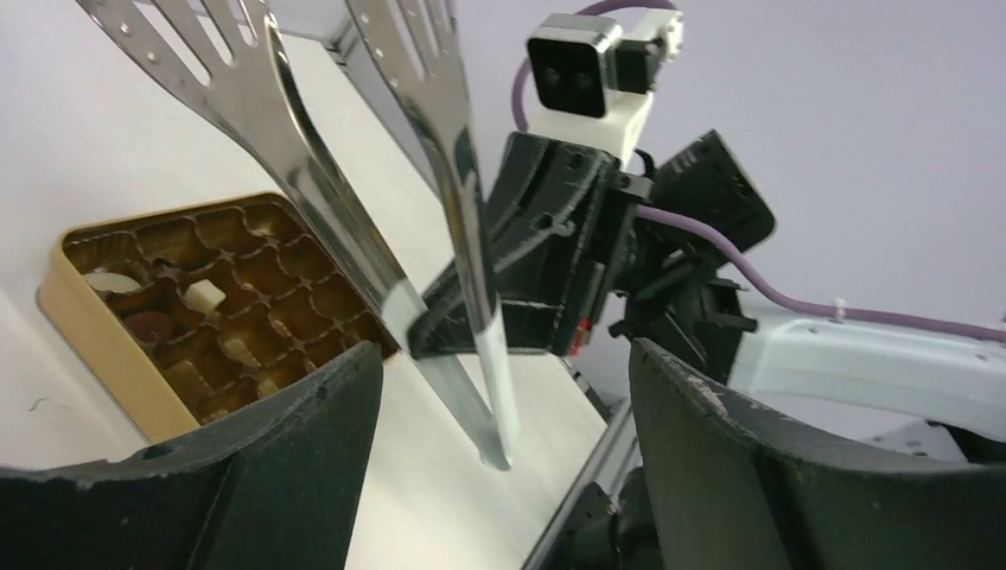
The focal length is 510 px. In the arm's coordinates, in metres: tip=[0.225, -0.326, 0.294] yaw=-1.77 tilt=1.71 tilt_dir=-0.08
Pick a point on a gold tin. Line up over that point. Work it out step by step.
Gold tin: at (71, 297)
Where the gripper would land: below the picture
Offset right in the picture ≈ -0.141 m
Offset up in the picture ≈ 0.127 m
Picture right, in the arm's axes = (cos(yaw), sin(yaw)) = (cos(-1.77), sin(-1.77)) = (-0.198, -0.980)
Picture up, in the arm's axes = (-sin(yaw), cos(yaw)) = (0.980, -0.198)
Move = offset right * picture right + offset up * picture up = -0.141 * (-0.198, -0.980) + 0.127 * (0.980, -0.198) = (0.152, 0.113) m
New position = tip + move = (0.225, -0.326) + (0.152, 0.113) = (0.377, -0.213) m
Distance to move = sqrt(0.152^2 + 0.113^2) = 0.189 m
Lined up before moving (within 0.02 m)? 0.189 >= 0.02, so no
